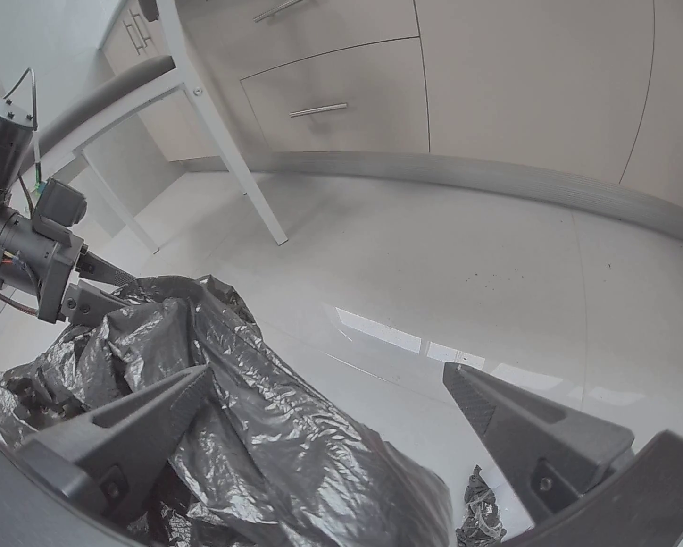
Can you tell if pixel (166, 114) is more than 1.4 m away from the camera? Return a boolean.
False
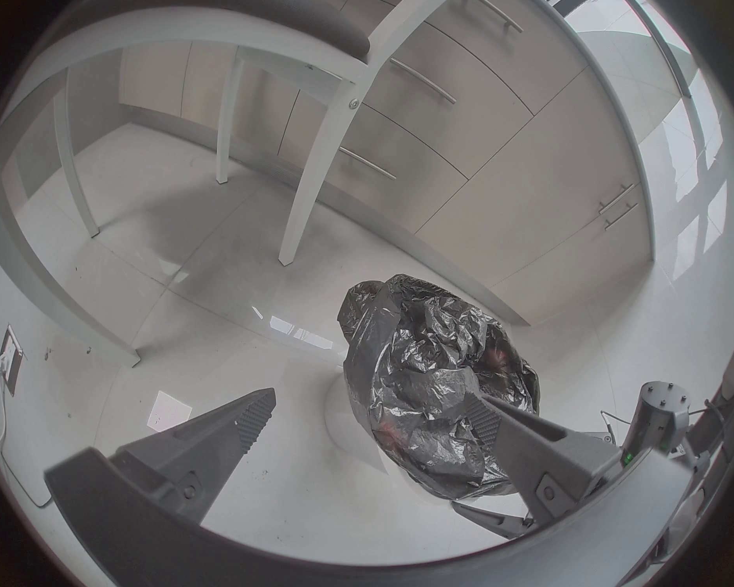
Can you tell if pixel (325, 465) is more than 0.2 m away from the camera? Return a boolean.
True
